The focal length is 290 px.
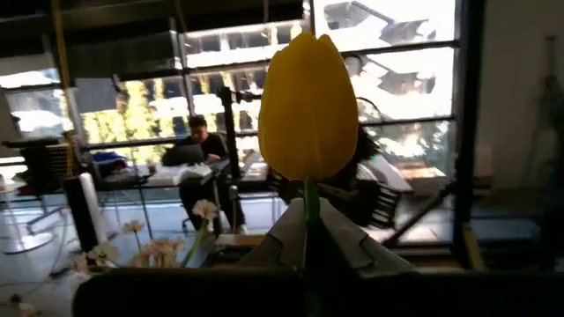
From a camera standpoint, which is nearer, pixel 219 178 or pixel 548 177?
pixel 219 178

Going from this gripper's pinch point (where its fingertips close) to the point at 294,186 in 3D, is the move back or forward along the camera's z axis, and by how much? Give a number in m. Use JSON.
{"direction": "forward", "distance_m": 0.282}

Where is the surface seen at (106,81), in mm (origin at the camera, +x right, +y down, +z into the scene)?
(-1903, -851, 3012)

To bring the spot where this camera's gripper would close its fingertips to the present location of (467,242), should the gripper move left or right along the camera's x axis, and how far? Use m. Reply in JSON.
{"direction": "right", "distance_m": 0.478}

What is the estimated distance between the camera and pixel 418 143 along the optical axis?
3517mm

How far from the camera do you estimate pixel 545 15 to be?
2843 mm

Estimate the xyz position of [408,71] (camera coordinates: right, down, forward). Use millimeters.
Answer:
(1464, -1060, 3357)

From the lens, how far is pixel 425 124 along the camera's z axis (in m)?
3.46

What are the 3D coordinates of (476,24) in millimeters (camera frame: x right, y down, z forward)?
(436, -312, 642)

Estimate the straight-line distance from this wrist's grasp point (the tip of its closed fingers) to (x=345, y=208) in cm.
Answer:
27.1

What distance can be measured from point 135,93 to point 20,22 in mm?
1415

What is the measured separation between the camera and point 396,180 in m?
1.28

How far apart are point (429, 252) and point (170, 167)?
2.03 m

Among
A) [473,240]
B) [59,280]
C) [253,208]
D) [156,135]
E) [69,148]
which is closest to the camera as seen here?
[473,240]

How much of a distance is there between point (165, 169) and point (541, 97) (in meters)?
3.87

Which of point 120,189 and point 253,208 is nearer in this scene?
point 120,189

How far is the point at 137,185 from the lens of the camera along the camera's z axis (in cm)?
210.1

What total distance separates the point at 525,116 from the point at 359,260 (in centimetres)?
405.2

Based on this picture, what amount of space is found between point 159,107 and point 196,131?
1.22 m

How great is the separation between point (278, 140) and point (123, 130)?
403.1 centimetres

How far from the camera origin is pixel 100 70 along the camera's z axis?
340.9 cm

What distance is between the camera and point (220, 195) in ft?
8.31

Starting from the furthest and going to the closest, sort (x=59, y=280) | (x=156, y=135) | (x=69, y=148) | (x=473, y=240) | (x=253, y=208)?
(x=156, y=135) > (x=253, y=208) > (x=59, y=280) > (x=69, y=148) > (x=473, y=240)

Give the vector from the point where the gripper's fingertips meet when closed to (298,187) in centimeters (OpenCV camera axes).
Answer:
(0.8, 1.7, 27.3)

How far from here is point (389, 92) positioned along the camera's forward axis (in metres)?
3.43

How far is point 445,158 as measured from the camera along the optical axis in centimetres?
352.6
